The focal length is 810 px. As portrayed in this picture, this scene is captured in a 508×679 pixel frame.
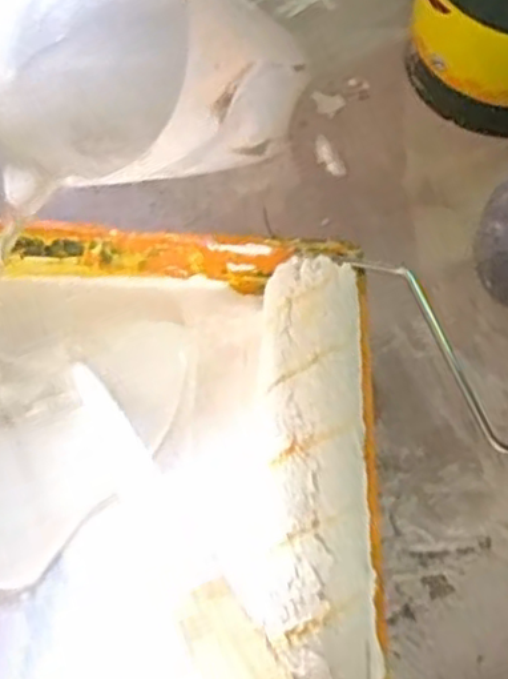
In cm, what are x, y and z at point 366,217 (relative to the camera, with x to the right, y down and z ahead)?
(8.8, -9.7, 63.0)

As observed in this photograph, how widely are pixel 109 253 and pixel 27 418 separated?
0.115 m

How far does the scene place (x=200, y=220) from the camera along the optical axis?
0.629 metres

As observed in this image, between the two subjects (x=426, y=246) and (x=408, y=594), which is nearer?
(x=408, y=594)

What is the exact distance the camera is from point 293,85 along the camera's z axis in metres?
0.523

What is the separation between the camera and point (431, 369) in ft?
1.871

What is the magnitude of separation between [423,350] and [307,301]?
0.139 m

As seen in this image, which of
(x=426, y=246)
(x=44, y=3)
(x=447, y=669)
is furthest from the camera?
(x=426, y=246)

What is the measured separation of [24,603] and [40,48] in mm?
313

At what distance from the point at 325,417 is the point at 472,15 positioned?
329mm

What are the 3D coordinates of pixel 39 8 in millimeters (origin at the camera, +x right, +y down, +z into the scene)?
(-121, -187, 436)

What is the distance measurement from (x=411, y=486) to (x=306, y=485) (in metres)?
0.127

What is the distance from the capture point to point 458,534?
51.7 centimetres

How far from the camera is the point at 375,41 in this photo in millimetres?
735

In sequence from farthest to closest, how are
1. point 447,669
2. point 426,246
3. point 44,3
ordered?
point 426,246 > point 447,669 > point 44,3

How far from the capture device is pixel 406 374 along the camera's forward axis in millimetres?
568

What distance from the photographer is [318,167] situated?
0.657 metres

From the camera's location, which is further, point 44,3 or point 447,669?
point 447,669

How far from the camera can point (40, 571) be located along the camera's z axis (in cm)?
49.0

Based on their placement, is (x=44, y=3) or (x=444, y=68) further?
(x=444, y=68)

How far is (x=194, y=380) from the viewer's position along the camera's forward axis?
0.527 m

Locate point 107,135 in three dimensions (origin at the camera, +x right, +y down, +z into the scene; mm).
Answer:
(-86, -120, 463)

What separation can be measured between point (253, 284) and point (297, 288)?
0.269 feet
